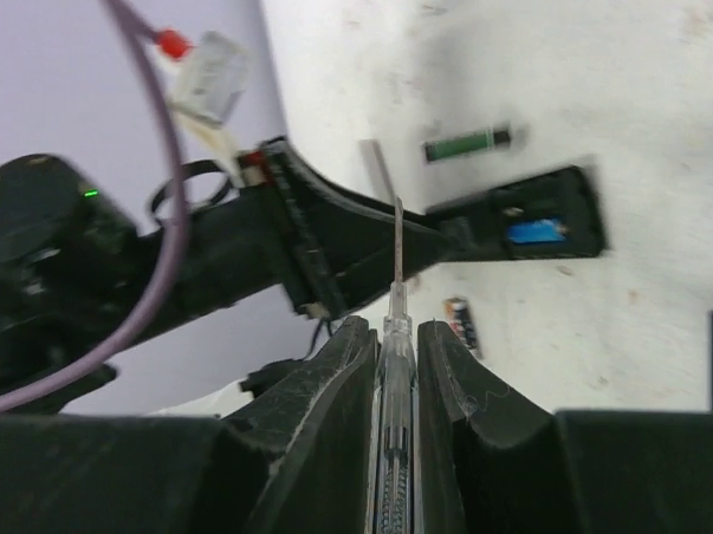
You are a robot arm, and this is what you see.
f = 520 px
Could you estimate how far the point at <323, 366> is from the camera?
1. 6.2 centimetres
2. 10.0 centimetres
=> 2
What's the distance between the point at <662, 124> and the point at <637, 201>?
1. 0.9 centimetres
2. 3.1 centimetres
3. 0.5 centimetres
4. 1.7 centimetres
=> 2
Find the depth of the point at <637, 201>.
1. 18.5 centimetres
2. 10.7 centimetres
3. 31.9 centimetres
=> 1
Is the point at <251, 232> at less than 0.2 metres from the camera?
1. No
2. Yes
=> 1
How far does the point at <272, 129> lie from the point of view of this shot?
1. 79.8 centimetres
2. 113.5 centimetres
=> 1
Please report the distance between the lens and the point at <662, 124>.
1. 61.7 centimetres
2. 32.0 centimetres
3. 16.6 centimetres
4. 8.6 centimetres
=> 3
